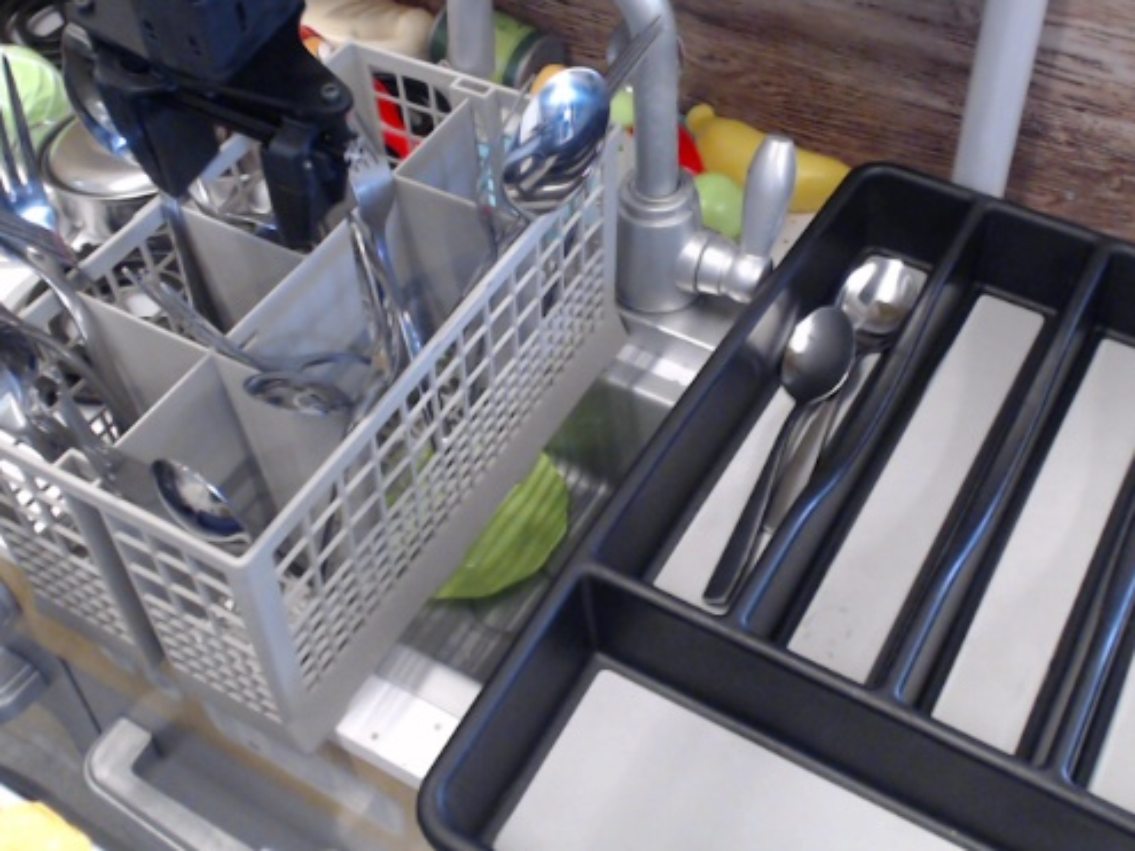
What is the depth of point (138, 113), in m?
0.453
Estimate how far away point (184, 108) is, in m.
0.452
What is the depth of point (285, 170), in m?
0.433
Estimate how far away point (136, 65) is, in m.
0.449
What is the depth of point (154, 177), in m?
0.477
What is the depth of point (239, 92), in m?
0.421
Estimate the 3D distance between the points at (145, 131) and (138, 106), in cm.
1.1
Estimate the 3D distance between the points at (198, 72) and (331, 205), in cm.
7.1
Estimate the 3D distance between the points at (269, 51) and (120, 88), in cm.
5.4
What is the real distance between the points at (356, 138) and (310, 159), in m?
0.016
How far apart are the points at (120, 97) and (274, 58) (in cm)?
5.7
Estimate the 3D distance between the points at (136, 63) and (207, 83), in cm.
4.2
